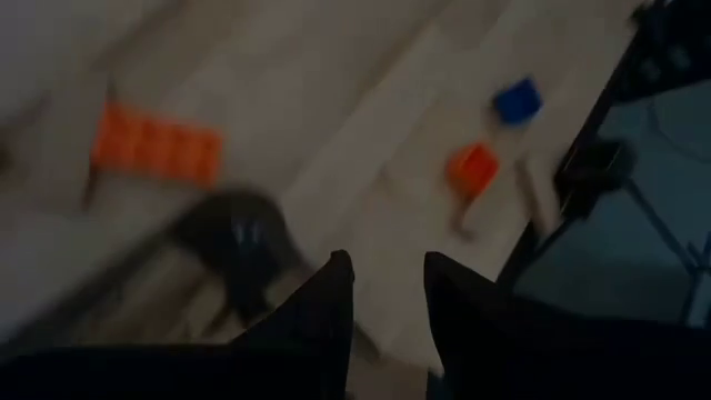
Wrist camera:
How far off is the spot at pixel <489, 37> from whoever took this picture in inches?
13.5 in.
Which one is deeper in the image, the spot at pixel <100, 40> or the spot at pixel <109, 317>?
The spot at pixel <100, 40>.
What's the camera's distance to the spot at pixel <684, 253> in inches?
76.0 in.
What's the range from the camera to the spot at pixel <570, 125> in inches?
15.0 in.
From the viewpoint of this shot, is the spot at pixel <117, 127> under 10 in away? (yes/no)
Yes.
